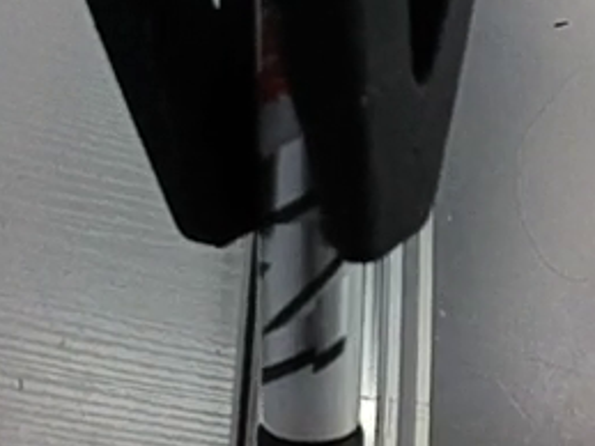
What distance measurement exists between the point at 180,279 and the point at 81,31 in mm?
116

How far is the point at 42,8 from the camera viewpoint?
0.32 m

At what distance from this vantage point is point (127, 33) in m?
0.06

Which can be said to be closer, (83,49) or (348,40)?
(348,40)

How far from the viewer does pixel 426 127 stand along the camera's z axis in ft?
0.21

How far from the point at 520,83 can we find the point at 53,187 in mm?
293

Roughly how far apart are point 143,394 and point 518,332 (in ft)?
0.68

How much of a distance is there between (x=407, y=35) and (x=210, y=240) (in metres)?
0.03

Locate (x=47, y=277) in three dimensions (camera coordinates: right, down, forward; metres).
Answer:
(-0.097, 0.022, 0.293)

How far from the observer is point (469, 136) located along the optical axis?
1.394ft

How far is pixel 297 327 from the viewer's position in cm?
6.9

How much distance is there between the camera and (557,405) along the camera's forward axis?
41.0 cm

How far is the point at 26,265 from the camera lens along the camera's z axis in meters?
0.29

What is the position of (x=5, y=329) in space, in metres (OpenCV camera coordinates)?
(-0.109, 0.041, 0.279)

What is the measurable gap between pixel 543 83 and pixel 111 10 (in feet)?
1.49

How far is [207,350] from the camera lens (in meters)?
0.32

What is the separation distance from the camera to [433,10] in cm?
6.4

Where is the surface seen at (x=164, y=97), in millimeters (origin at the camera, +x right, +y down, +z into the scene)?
(-11, -11, 65)
